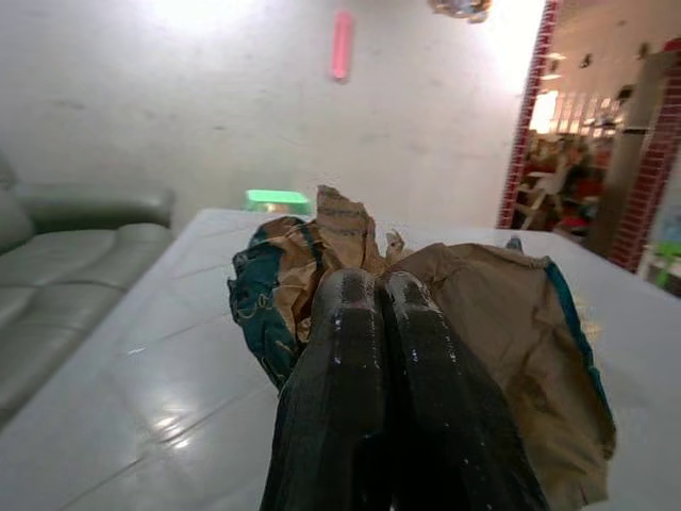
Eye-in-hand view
<question>From where the camera is, is the spot at [158, 401] the more distant one compared to the paper near [490, 319]? True or false?</question>
<answer>true</answer>
<question>From where the camera is, is the spot at [497, 353] the more distant one compared to the spot at [197, 278]? True or false?</question>
<answer>false</answer>
<question>From where the camera is, is the spot at [518, 290] the more distant one compared to the spot at [70, 468]? True or false?</question>
<answer>false</answer>
